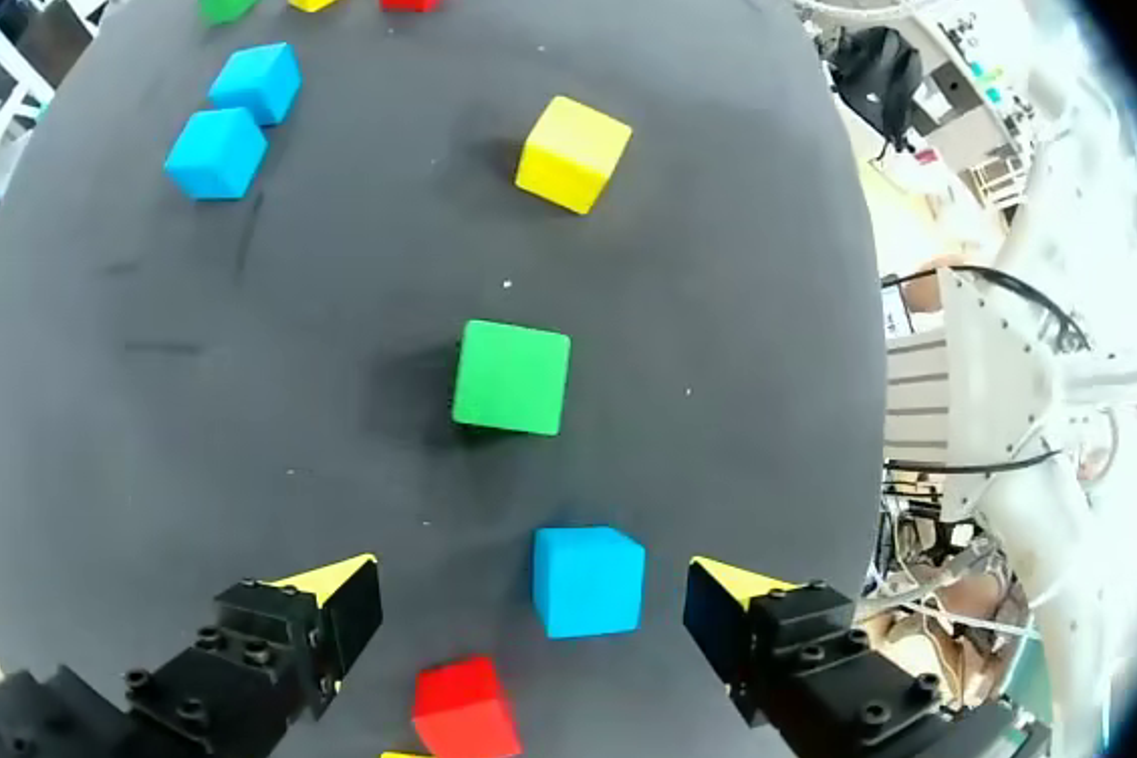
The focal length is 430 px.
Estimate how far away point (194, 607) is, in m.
0.123
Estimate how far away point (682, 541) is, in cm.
15.8
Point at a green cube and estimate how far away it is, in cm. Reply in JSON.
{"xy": [513, 377], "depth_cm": 11.9}
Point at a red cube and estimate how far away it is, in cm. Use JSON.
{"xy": [466, 710], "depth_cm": 11.2}
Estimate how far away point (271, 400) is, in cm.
13.5
